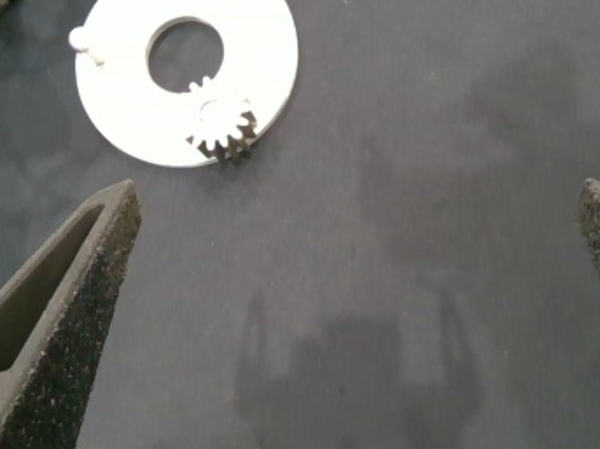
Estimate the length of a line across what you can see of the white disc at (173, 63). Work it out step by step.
True size ≈ 13.6 cm
Opposite edges: (88, 111), (284, 3)
Size in pixels = √((284 − 88)² + (111 − 3)²) = 224 px
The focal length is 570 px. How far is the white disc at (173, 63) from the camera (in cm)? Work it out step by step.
Depth = focal length × true size ÷ size in pixels = 570 × 13.6 ÷ 224 = 34.6 cm
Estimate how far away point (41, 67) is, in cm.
36.3
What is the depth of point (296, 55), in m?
0.34
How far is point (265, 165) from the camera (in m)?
0.34
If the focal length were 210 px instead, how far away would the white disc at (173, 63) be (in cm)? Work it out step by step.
Depth = focal length × true size ÷ size in pixels = 210 × 13.6 ÷ 224 = 12.8 cm
